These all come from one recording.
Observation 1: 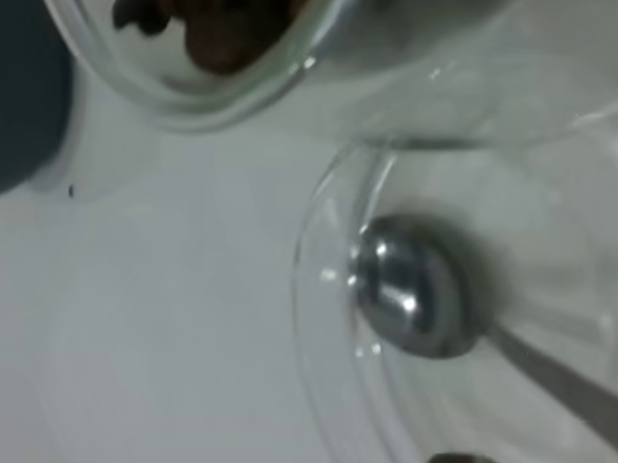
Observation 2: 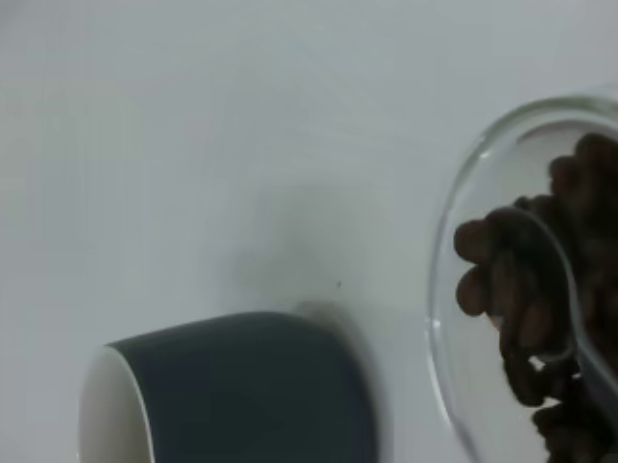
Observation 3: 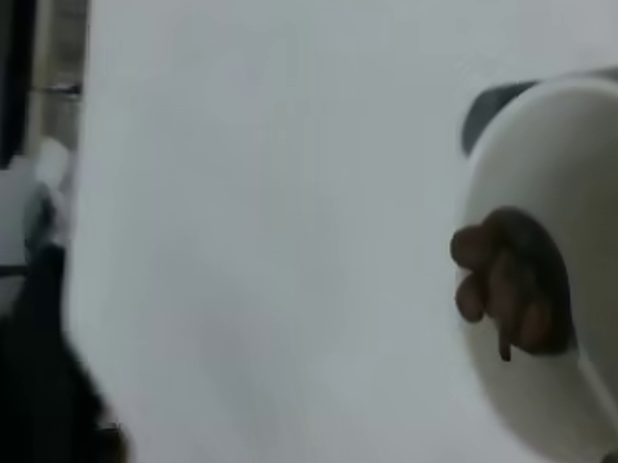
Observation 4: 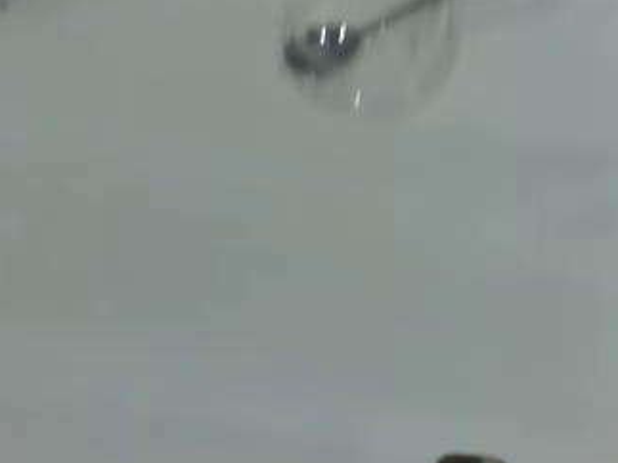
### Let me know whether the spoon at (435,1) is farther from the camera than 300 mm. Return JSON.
{"result": true}

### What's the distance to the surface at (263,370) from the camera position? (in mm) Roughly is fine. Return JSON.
{"result_mm": 498}

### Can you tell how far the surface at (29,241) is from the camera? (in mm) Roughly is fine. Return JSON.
{"result_mm": 525}

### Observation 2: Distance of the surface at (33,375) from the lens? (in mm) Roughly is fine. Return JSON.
{"result_mm": 797}

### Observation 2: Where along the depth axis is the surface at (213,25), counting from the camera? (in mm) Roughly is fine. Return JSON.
{"result_mm": 525}

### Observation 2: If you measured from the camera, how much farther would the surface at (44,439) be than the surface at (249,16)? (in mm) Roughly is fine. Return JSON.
{"result_mm": 286}

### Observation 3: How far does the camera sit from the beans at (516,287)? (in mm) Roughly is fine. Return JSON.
{"result_mm": 247}

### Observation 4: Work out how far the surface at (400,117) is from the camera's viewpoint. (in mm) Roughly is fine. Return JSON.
{"result_mm": 557}

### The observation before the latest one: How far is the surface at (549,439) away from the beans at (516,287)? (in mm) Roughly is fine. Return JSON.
{"result_mm": 32}

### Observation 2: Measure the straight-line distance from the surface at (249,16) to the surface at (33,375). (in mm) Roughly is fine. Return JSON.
{"result_mm": 393}

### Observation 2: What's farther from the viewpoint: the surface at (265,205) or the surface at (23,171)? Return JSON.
{"result": "surface at (23,171)"}

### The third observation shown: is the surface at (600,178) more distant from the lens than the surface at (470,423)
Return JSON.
{"result": false}

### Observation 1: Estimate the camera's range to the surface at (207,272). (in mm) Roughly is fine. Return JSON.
{"result_mm": 288}

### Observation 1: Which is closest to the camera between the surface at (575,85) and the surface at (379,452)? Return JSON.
{"result": "surface at (575,85)"}

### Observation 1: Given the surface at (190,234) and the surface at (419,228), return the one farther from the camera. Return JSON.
{"result": "surface at (190,234)"}

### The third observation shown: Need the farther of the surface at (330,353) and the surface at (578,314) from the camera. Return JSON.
{"result": "surface at (330,353)"}

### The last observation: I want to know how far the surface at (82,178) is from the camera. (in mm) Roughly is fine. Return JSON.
{"result_mm": 540}

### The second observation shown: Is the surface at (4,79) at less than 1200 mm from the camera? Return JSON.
{"result": true}

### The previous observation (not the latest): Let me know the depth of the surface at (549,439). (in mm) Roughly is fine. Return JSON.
{"result_mm": 236}

